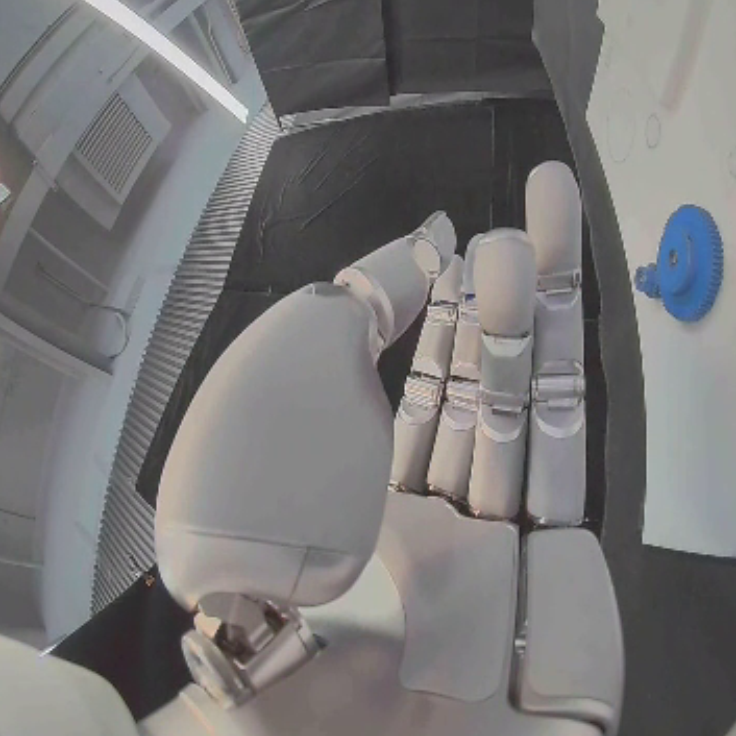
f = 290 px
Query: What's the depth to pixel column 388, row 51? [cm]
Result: Somewhere near 86.8 cm.
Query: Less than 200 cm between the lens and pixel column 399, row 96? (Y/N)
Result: Y
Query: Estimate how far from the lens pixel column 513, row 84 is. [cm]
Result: I'd say 81.9 cm.
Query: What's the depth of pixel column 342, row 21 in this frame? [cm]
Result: The depth is 77.0 cm.
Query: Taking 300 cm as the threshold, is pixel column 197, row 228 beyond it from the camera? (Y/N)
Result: N
